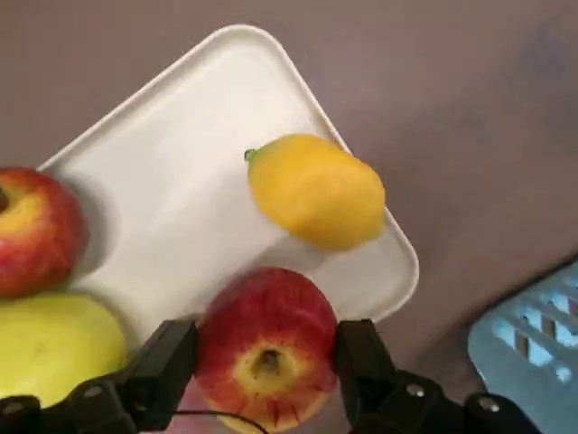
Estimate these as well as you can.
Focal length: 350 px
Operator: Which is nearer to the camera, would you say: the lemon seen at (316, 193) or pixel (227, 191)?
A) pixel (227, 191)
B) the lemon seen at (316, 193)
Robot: B
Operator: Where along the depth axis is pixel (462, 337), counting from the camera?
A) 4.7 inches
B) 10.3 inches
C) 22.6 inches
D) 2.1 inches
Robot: B
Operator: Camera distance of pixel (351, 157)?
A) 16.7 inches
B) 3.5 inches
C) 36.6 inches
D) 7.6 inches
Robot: D
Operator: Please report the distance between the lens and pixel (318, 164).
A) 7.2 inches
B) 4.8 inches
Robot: A
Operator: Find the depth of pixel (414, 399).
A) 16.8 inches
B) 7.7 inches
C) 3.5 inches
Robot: C
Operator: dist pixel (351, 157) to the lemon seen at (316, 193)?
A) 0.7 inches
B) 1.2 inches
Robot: B
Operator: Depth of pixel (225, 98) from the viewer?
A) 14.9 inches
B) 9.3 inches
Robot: B
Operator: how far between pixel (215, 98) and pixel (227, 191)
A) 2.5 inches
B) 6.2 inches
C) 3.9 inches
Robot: A
